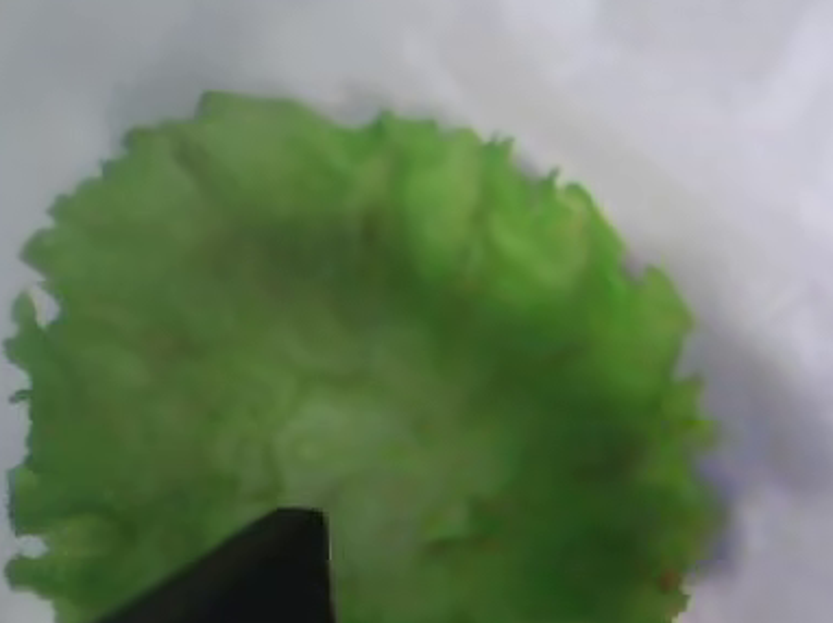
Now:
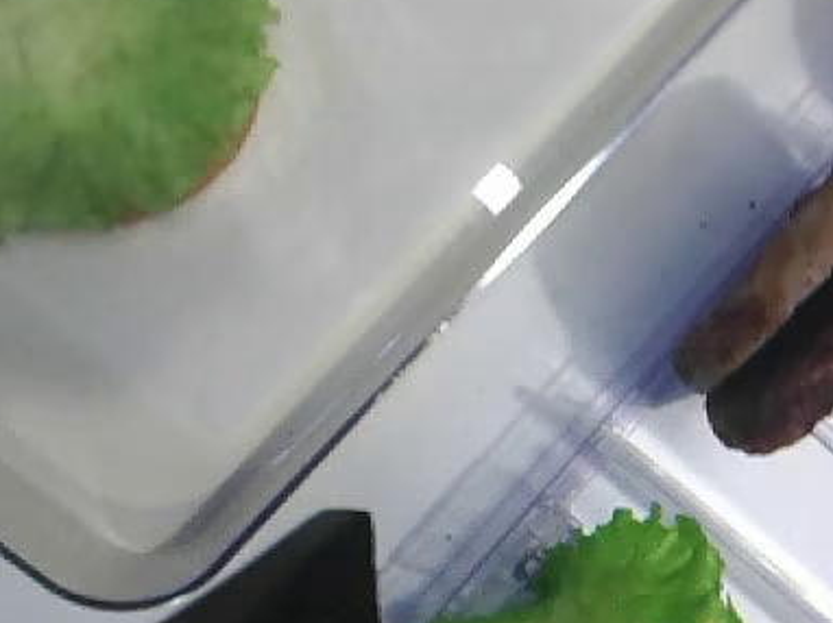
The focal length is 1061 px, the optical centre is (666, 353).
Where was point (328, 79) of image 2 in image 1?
[794, 475]
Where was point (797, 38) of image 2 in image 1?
out of view
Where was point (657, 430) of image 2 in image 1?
out of view
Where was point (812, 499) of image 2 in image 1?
out of view
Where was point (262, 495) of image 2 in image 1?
out of view
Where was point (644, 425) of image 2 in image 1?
out of view
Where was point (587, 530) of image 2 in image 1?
out of view
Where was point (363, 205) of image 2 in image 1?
out of view
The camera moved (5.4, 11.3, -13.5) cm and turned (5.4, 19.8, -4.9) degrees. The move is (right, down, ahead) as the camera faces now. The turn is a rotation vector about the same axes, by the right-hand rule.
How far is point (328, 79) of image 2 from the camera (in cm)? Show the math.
Match in image 1: (794, 475)
Lens distortion: small
With the camera's turn undone = (794, 475) rotated by (-5.4, -19.8, 4.9) degrees = (406, 577)
Disparity in y = 577 - 79 = 498 px
Pixels from centre = 577 - 353 = 224 px
Depth = (focal length * move down - pixels from centre * move ahead) / disparity = (1061 * 11.3 - 224 * (-13.5)) / 498 = (11989.3 - (-3024)) / 498 = 15013.3 / 498 = 30.1 cm
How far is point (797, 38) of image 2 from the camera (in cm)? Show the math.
Match in image 1: out of view, so can't triangulate
Estimated depth ≈ 33.5 cm
